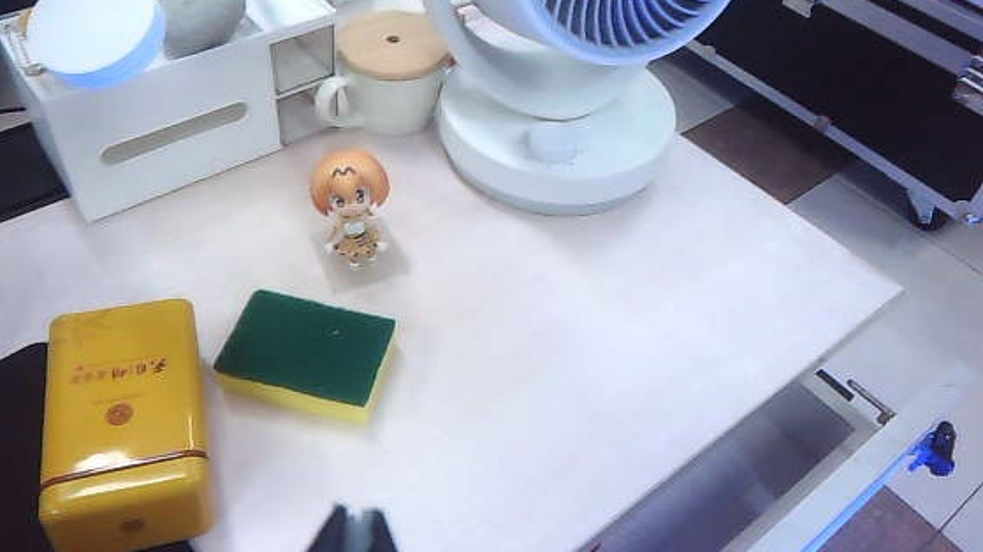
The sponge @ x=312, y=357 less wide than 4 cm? no
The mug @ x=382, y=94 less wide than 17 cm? yes
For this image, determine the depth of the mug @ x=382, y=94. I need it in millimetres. I'd say 690 mm.
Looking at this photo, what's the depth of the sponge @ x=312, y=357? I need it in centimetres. Looks like 52.1 cm.
